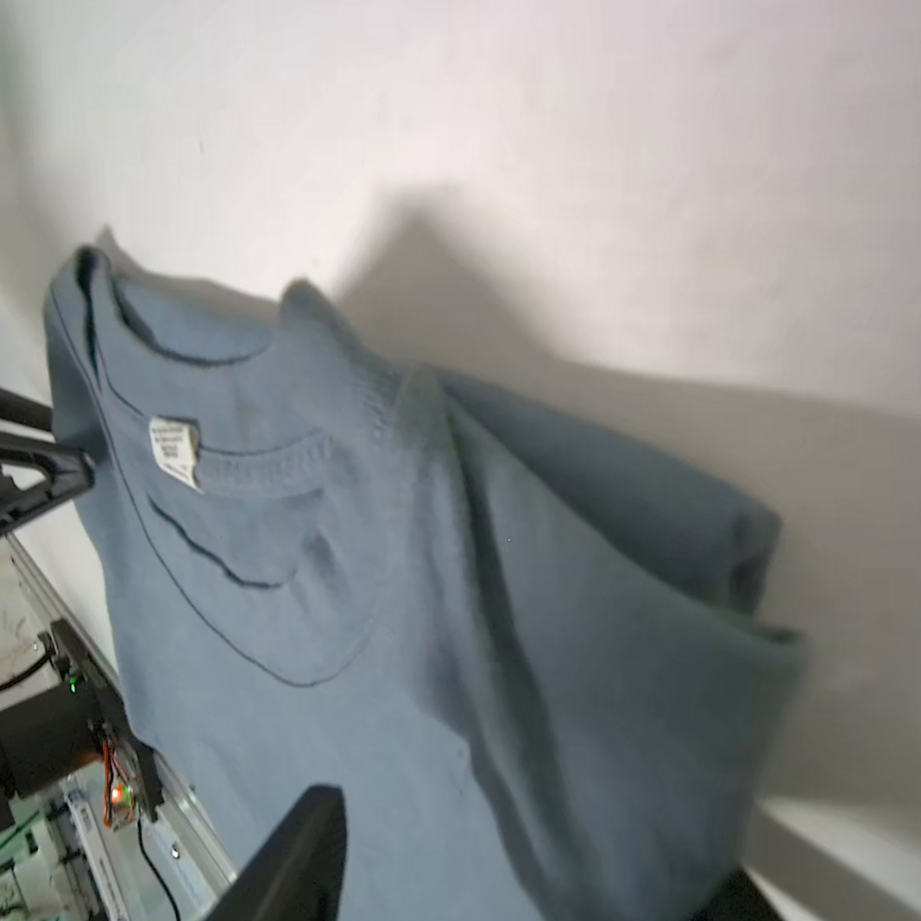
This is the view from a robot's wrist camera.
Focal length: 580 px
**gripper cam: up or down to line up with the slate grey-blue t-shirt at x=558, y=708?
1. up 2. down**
1

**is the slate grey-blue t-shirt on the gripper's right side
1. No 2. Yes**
2

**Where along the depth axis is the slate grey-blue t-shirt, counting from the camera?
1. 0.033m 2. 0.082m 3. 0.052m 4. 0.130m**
2

